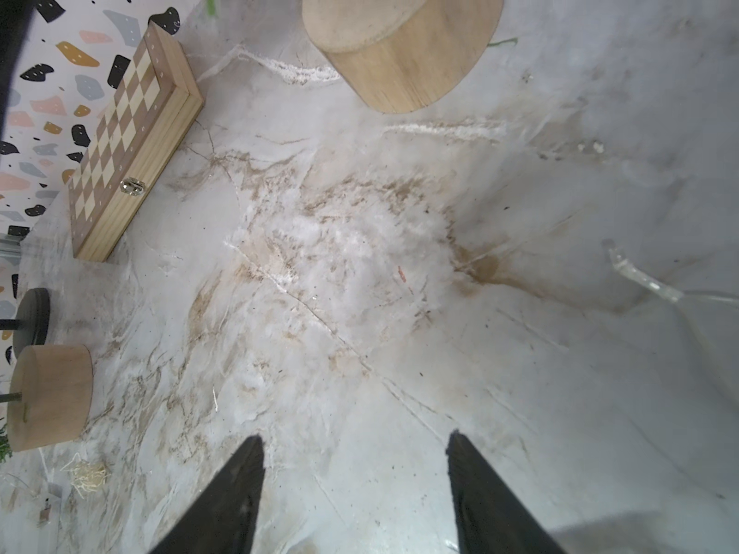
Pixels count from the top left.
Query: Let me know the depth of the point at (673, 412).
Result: about 11.2 cm
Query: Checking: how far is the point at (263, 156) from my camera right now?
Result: about 24.4 cm
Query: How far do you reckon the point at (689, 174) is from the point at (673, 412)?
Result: about 8.0 cm
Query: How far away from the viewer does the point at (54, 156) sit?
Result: about 50.6 cm
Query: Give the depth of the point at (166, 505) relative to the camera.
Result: about 25.1 cm
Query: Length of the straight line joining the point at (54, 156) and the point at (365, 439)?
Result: about 69.4 cm
